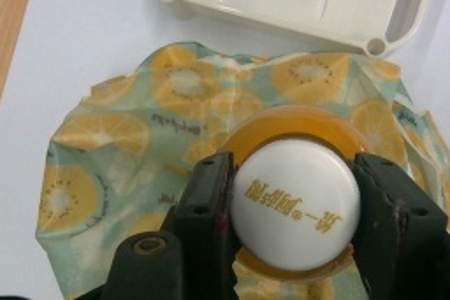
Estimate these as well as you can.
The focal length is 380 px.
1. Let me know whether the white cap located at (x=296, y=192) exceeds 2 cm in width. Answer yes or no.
Yes
